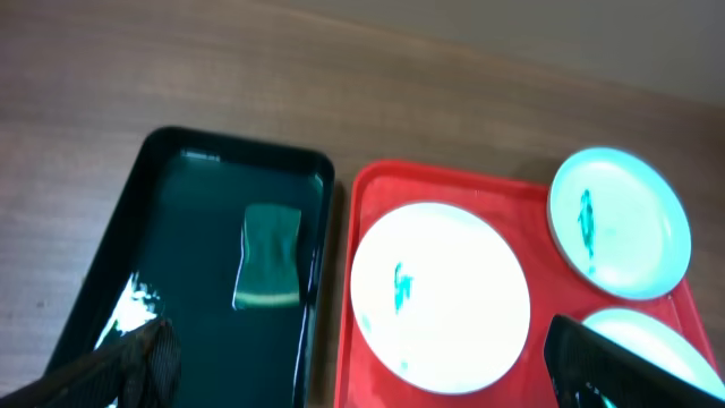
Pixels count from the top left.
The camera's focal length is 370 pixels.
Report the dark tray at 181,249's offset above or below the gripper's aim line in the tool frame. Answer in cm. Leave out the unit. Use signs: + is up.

-11.8

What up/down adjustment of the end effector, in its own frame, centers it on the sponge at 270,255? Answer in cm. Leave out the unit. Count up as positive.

-11.6

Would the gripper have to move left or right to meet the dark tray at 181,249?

left

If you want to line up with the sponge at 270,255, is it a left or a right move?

left

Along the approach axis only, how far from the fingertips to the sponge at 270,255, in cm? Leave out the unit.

20.9

